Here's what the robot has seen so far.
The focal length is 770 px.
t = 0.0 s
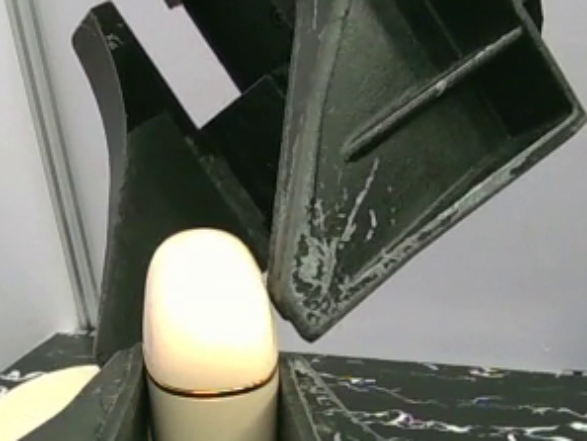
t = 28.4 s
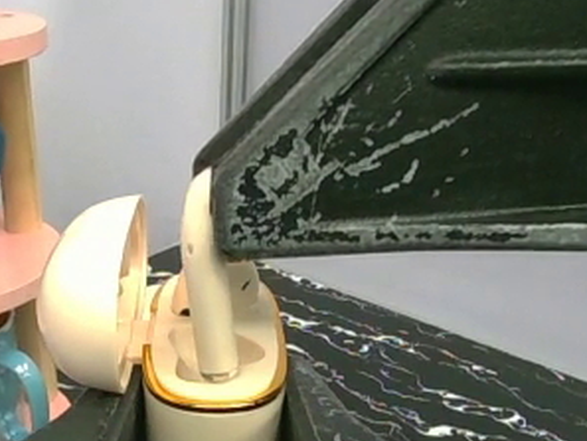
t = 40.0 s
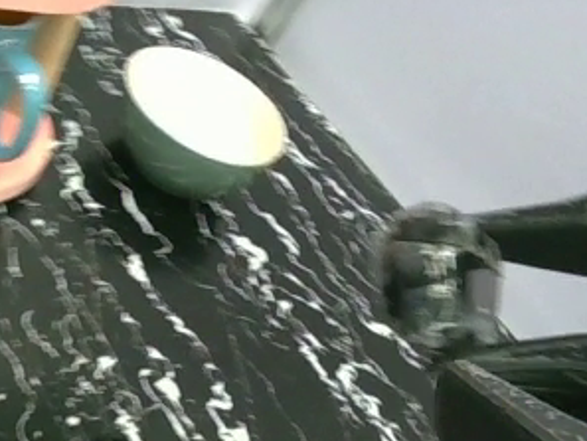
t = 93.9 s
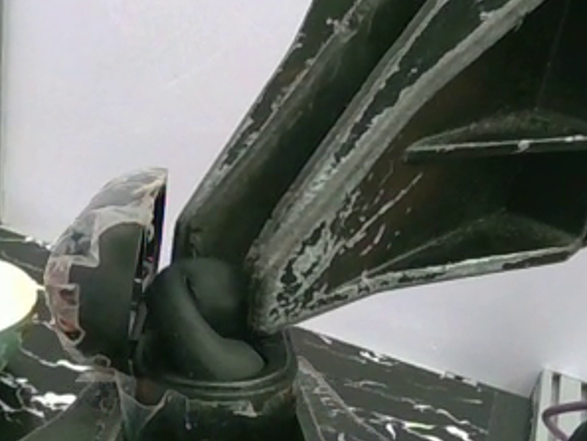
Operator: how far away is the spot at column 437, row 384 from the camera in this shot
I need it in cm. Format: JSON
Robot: {"estimate_cm": 79}
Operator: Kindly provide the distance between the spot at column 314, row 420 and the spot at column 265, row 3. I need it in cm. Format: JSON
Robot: {"estimate_cm": 76}
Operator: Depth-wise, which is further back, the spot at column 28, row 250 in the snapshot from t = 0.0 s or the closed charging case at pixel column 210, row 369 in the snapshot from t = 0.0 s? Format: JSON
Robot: {"estimate": "spot at column 28, row 250 in the snapshot from t = 0.0 s"}
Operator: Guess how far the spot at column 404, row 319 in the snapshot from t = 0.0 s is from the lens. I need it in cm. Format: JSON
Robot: {"estimate_cm": 92}
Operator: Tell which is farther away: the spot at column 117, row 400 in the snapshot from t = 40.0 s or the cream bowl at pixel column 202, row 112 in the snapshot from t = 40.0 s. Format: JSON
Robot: {"estimate": "cream bowl at pixel column 202, row 112 in the snapshot from t = 40.0 s"}
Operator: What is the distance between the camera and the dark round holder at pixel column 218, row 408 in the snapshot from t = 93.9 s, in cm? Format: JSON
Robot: {"estimate_cm": 10}
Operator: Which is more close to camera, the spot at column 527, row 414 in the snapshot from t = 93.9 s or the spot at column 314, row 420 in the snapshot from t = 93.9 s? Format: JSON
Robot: {"estimate": "spot at column 314, row 420 in the snapshot from t = 93.9 s"}
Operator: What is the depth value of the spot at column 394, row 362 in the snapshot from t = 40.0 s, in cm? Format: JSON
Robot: {"estimate_cm": 69}
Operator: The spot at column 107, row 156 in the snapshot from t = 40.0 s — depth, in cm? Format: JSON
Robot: {"estimate_cm": 68}
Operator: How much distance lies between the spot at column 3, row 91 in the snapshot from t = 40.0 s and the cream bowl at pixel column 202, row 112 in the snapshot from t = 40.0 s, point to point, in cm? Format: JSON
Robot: {"estimate_cm": 25}
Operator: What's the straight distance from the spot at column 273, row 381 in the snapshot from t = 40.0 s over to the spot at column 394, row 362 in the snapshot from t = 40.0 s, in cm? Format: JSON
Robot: {"estimate_cm": 14}
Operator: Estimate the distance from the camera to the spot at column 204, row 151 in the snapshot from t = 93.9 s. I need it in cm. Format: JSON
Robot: {"estimate_cm": 90}
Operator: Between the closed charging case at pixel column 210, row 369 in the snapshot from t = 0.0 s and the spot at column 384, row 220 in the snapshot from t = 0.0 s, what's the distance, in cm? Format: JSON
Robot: {"estimate_cm": 5}
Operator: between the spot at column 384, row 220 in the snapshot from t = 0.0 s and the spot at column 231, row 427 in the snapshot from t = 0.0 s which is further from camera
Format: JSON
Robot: {"estimate": "spot at column 384, row 220 in the snapshot from t = 0.0 s"}
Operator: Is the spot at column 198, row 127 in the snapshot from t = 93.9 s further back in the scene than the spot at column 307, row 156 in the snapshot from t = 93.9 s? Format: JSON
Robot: {"estimate": true}
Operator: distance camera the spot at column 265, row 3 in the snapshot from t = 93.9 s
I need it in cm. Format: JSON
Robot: {"estimate_cm": 83}
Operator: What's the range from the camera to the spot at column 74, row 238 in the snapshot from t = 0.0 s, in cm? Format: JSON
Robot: {"estimate_cm": 106}
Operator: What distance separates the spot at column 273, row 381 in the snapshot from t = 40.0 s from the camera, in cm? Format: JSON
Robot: {"estimate_cm": 60}
